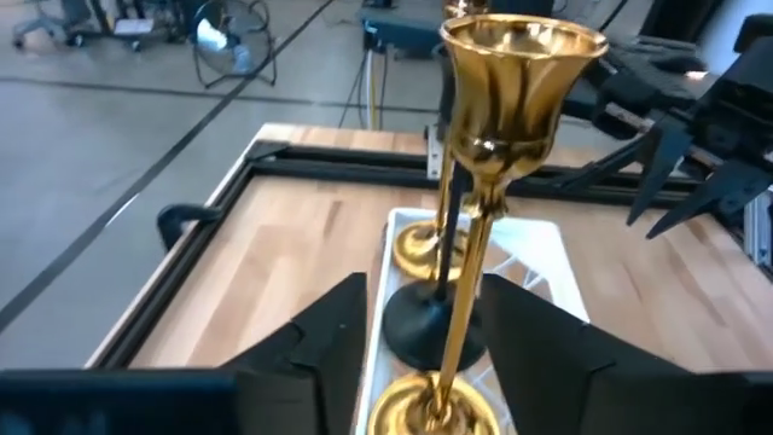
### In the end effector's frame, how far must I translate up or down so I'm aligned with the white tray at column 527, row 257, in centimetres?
You'd move 7.5cm down.

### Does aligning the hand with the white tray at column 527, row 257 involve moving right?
yes

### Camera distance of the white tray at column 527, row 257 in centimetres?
About 30.4cm from the camera.

